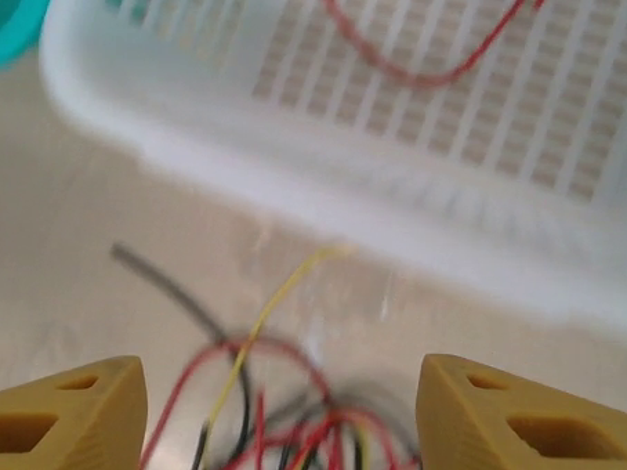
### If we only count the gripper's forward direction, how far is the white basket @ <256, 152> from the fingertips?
9.7cm

